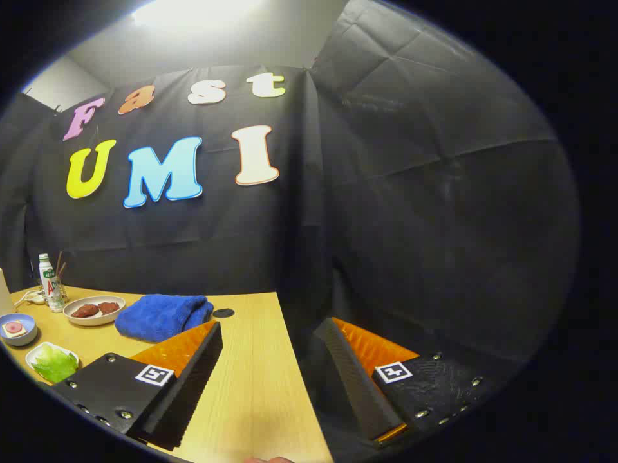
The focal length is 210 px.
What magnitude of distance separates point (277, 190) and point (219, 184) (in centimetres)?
21.8

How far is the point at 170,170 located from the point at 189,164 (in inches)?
3.07

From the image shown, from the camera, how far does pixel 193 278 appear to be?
66.4cm

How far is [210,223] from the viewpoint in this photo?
691 mm

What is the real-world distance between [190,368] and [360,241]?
2.022 ft

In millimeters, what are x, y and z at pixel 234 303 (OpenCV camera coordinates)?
(-194, 221, 507)

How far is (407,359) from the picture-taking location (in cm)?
7.9

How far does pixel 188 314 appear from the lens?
1.122 feet

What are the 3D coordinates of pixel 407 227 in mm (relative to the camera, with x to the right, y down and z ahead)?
(266, -15, 527)

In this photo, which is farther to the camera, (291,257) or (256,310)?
(291,257)

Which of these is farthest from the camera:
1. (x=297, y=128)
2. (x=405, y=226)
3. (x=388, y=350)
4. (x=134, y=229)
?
(x=297, y=128)

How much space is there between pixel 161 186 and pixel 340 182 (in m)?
0.652

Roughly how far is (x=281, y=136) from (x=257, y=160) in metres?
0.166

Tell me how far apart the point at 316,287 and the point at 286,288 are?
116 millimetres

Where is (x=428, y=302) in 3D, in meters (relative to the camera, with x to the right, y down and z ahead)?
(0.320, 0.203, 0.458)

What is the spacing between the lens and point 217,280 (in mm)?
695

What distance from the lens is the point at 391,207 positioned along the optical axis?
565 mm

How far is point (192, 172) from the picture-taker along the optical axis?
2.186 ft

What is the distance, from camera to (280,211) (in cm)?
77.8

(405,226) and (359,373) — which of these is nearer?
(359,373)

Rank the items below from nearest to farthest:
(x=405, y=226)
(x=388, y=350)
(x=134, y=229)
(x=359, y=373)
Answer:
1. (x=359, y=373)
2. (x=388, y=350)
3. (x=405, y=226)
4. (x=134, y=229)

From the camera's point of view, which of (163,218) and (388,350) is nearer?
(388,350)

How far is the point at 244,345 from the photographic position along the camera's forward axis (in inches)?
12.02
